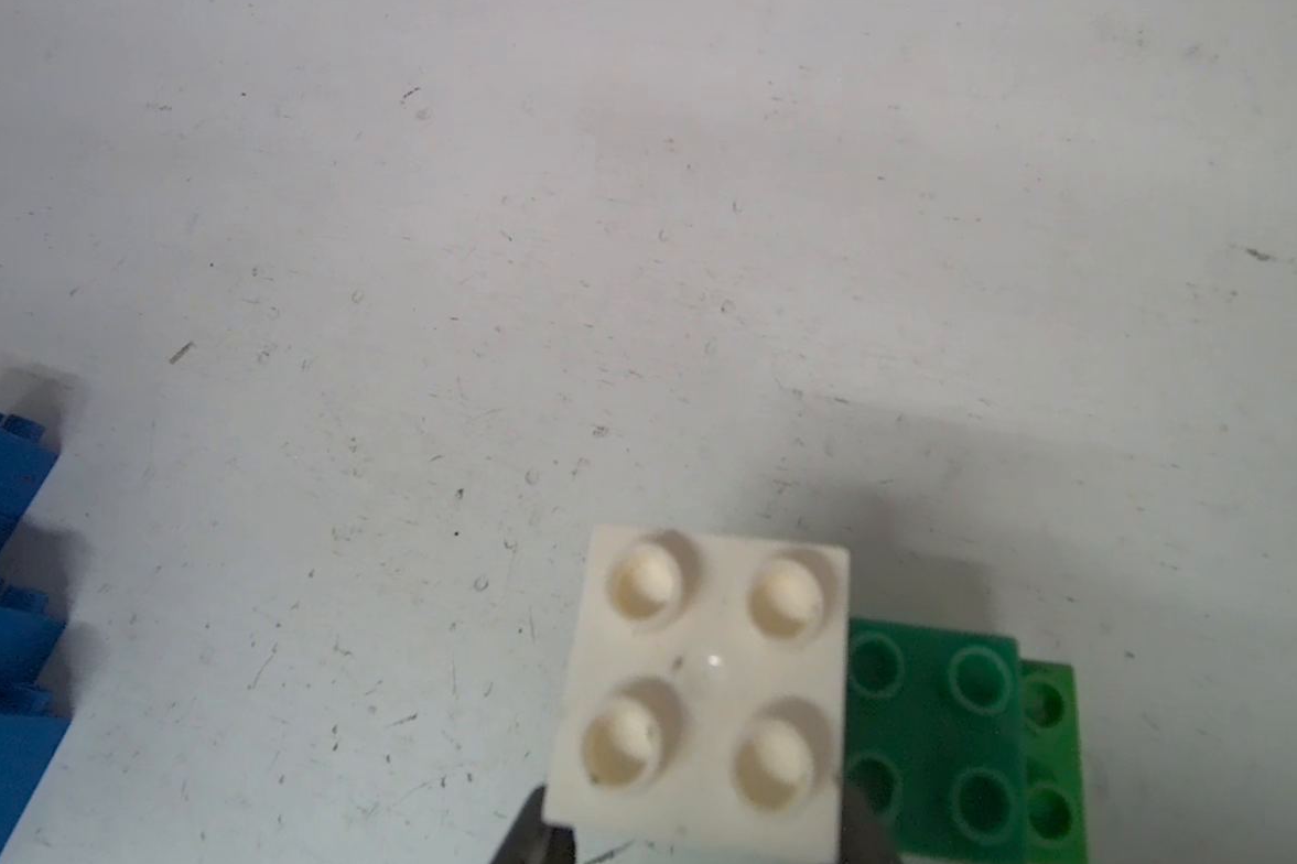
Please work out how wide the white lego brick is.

Looks like 1.3 in.

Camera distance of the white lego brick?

That's 3.3 in.

